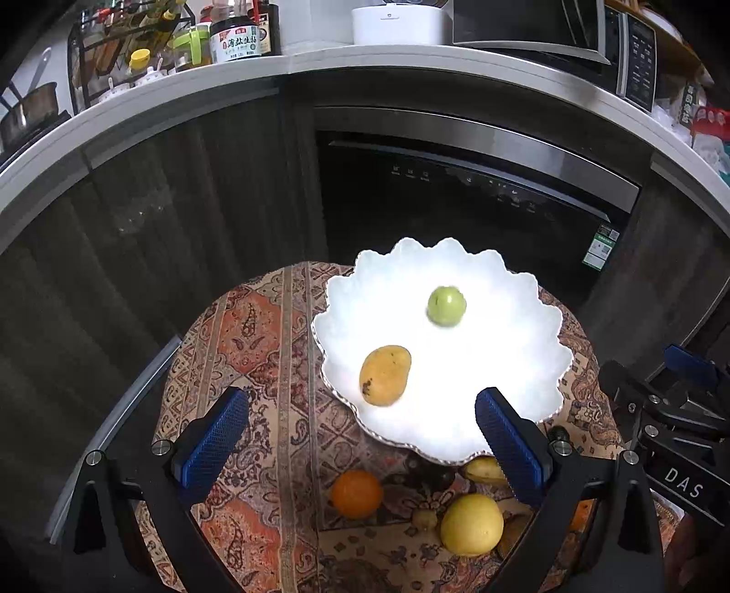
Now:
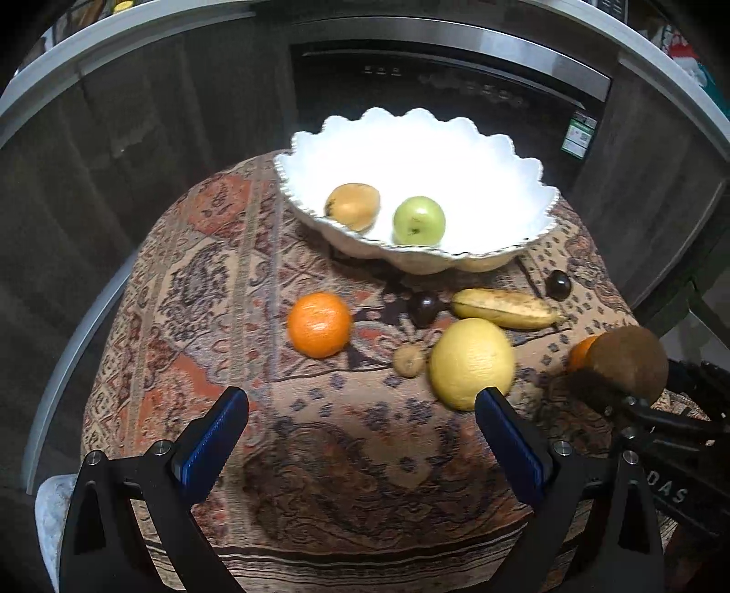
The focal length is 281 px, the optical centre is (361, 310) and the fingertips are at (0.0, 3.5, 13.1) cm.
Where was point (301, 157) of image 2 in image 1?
[336, 316]
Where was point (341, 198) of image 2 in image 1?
[377, 378]
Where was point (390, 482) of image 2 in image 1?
out of view
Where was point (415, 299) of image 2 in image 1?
[434, 469]
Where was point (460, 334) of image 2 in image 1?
[465, 515]
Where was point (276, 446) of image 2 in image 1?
[322, 573]
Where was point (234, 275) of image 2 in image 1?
[276, 431]
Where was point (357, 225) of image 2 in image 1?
[390, 403]
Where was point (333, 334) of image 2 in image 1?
[368, 505]
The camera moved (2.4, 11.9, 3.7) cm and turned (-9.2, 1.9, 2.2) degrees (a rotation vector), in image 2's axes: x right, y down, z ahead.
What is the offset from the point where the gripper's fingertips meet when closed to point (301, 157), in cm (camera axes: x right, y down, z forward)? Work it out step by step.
Match in image 1: (336, 316)
Lens distortion: too large to triangulate
Estimated depth ≈ 26.5 cm
Right of the camera ≈ -6.4 cm
Down from the camera ≈ -16.5 cm
Offset = (right, down, depth) − fingertips = (-6.4, -16.5, 26.5) − (0.0, 3.5, 13.1) = (-6.4, -20.0, 13.4) cm
Between the fingers? no
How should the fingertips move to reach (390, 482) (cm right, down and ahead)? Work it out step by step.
Match in image 1: out of view, so can't triangulate
Estimated depth ≈ 15.1 cm
Right of the camera ≈ 1.8 cm
Down from the camera ≈ 10.8 cm
Offset = (right, down, depth) − fingertips = (1.8, 10.8, 15.1) − (0.0, 3.5, 13.1) = (1.8, 7.3, 2.0) cm
Between the fingers? no
